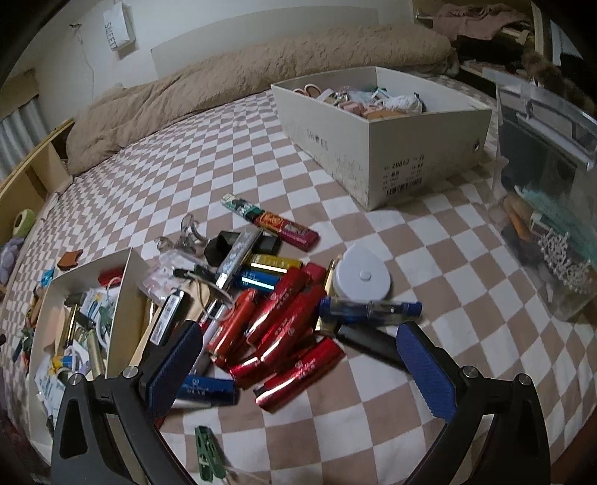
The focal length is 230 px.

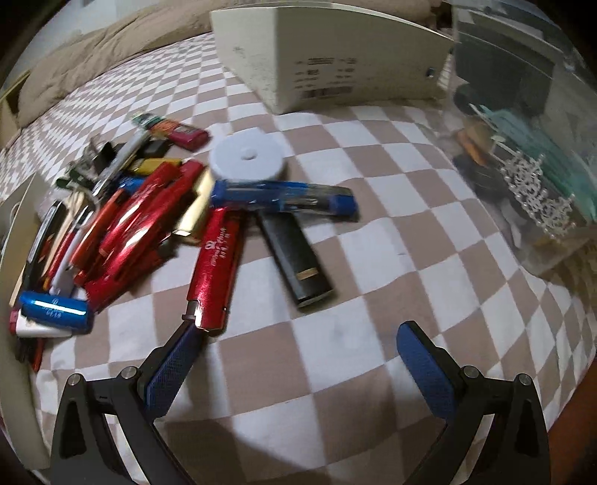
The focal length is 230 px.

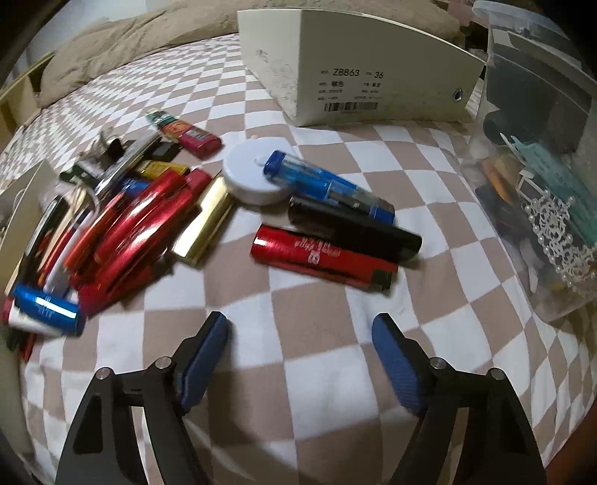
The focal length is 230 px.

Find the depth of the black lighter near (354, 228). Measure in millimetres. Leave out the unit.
121

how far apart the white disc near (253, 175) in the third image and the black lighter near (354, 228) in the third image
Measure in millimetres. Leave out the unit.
69

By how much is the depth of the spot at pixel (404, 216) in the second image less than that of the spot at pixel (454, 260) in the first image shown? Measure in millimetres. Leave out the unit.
48

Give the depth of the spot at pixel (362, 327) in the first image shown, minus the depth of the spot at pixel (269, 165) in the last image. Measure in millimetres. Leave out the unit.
41

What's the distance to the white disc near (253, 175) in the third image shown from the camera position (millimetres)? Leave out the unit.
134

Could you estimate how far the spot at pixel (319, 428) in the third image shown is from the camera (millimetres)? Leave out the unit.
87

